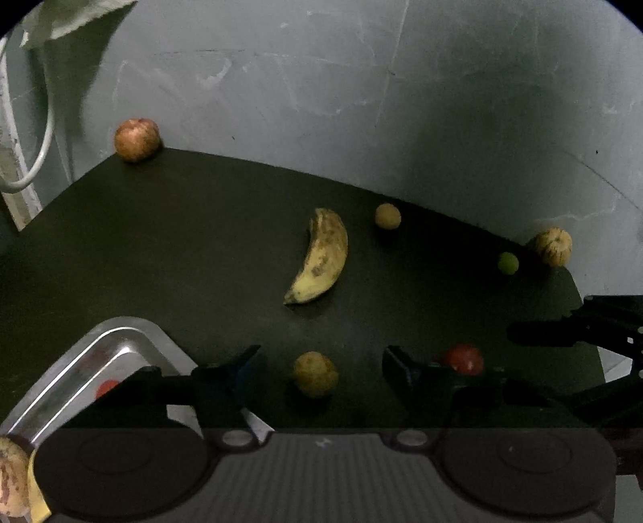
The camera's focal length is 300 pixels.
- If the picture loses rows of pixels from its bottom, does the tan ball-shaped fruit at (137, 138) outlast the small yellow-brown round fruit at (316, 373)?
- Yes
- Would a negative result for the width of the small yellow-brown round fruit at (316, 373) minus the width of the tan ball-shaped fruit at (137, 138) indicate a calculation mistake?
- No
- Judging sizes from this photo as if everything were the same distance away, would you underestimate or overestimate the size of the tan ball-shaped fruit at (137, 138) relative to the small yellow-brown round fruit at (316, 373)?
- Underestimate
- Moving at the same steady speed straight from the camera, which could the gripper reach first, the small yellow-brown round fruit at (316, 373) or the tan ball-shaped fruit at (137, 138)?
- The small yellow-brown round fruit
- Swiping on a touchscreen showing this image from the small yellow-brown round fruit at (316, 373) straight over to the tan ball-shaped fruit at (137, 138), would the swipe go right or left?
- Left
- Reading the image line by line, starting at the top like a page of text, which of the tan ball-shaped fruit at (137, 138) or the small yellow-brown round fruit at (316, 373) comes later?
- The small yellow-brown round fruit
